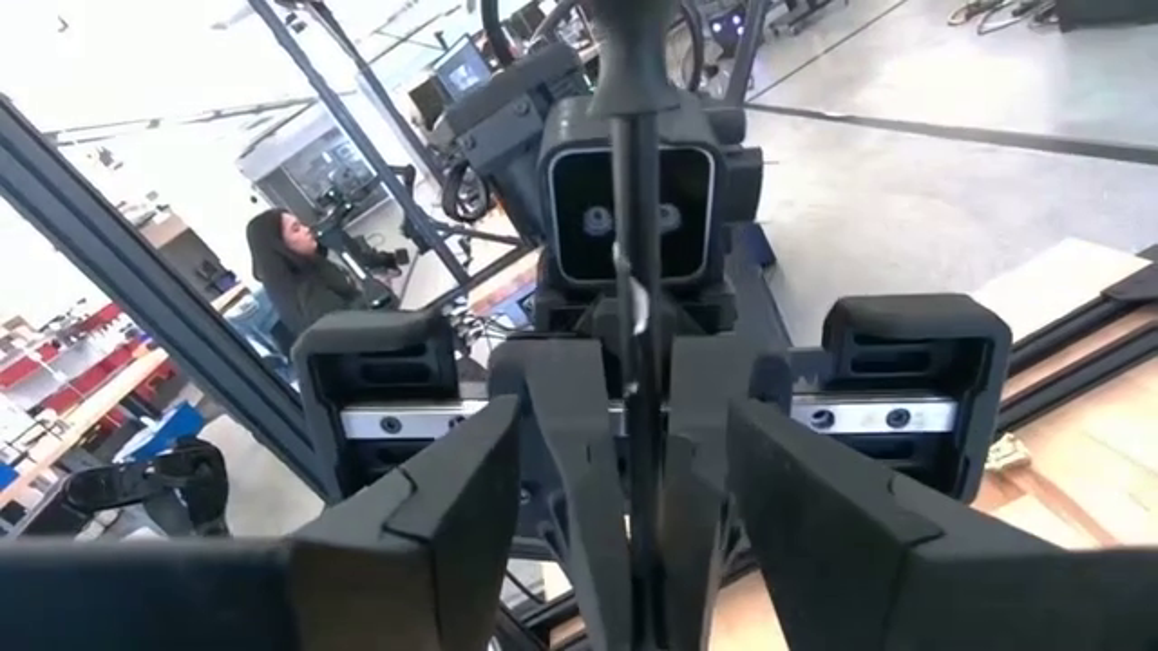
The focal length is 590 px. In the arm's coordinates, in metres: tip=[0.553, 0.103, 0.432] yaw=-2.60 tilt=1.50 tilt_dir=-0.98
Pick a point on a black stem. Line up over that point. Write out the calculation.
Black stem: pixel (648, 597)
Spot straight below the gripper: (683, 490)
Offset right in the image ≈ -0.012 m
Offset up in the image ≈ -0.017 m
Image right, in the arm's axes = (cos(yaw), sin(yaw)) = (cos(-2.60), sin(-2.60)) = (-0.857, -0.516)
Image up, in the arm's axes = (-sin(yaw), cos(yaw)) = (0.516, -0.857)
Move = offset right × image right + offset up × image up = -0.012 × (-0.857, -0.516) + (-0.017) × (0.516, -0.857) = (0.002, 0.021) m
Target = tip + move = (0.553, 0.103) + (0.002, 0.021) = (0.555, 0.124) m
Length of the move = √(0.002² + 0.021²) = 0.021 m
Lined up to begin with (within 0.02 m)? 0.021 ≥ 0.02, so no
